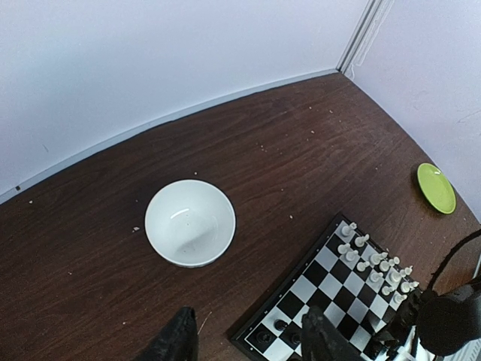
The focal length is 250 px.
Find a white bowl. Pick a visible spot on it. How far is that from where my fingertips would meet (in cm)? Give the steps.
Where the fingertips would meet: pixel (249, 319), depth ≈ 9.3 cm
White bowl: pixel (189, 214), depth ≈ 36.1 cm
Ahead = object depth - fingertip depth = 36.1 - 9.3 = 26.8 cm
Right of the fingertips ≈ -8.5 cm
Down from the fingertips ≈ -1.4 cm
Straight-line distance = √(ahead² + right² + down²) = √(26.8² + (-8.5)² + (-1.4)²) = 28.2 cm
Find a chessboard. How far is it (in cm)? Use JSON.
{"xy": [358, 301], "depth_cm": 34.7}
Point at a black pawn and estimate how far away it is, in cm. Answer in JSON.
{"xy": [281, 325], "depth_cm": 31.0}
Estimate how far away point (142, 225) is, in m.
0.364
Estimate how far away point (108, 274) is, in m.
0.314
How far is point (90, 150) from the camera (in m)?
0.412
